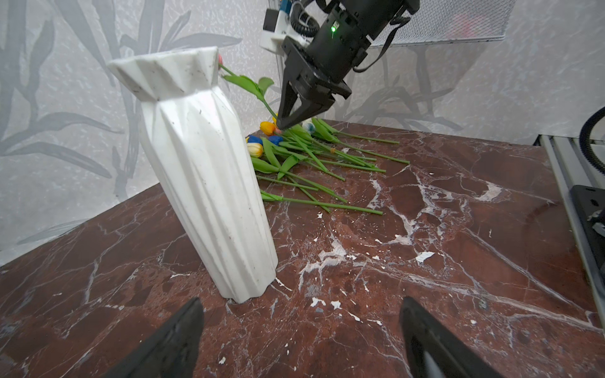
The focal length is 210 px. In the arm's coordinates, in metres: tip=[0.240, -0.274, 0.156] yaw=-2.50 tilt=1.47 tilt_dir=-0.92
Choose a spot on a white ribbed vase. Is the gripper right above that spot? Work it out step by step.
White ribbed vase: pixel (196, 164)
Where the gripper would land: below the picture
Gap right in the picture: about -0.074 m
Gap up in the picture: about 0.091 m
Picture right, in the arm's axes = (cos(yaw), sin(yaw)) = (cos(-2.50), sin(-2.50)) = (-0.801, -0.598)
Picture up, in the arm's axes = (-sin(yaw), cos(yaw)) = (0.598, -0.801)
Move = gap right * picture right + gap up * picture up = -0.074 * (-0.801, -0.598) + 0.091 * (0.598, -0.801) = (0.114, -0.029) m
Goal = tip + move = (0.240, -0.274) + (0.114, -0.029) = (0.354, -0.303) m
Length of the move = sqrt(0.114^2 + (-0.029)^2) = 0.118 m
Lined up (within 0.02 m)? 0.118 >= 0.02, so no
